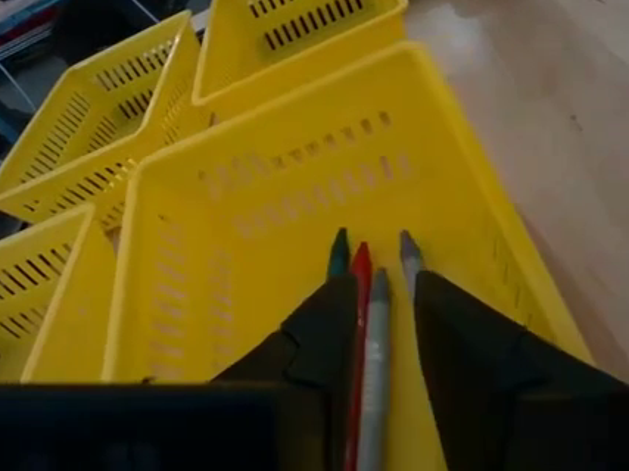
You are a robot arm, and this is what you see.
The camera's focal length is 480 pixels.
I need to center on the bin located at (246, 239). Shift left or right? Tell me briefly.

Left, that's it.

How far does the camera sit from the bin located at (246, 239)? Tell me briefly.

0.208 m.

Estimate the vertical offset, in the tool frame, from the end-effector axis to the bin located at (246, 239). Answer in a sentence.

Move 0.026 m down.

